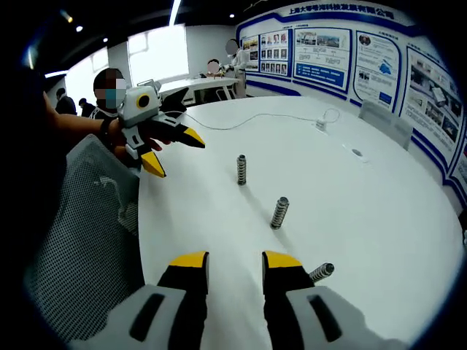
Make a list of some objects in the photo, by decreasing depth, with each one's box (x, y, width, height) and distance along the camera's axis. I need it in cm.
white rectangular table: [159, 77, 80, 23], 174.5 cm
white power adapter: [315, 119, 12, 13], 46.1 cm
metal spring: [237, 155, 10, 30], 25.1 cm
metal spring: [271, 197, 18, 33], 17.7 cm
metal spring: [309, 262, 25, 21], 11.1 cm

